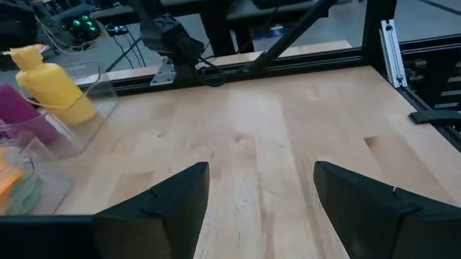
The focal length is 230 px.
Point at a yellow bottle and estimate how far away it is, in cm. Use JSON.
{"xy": [42, 78], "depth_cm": 43.9}
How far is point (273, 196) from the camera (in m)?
0.306
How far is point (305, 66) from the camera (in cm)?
54.4
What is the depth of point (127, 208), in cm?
6.1
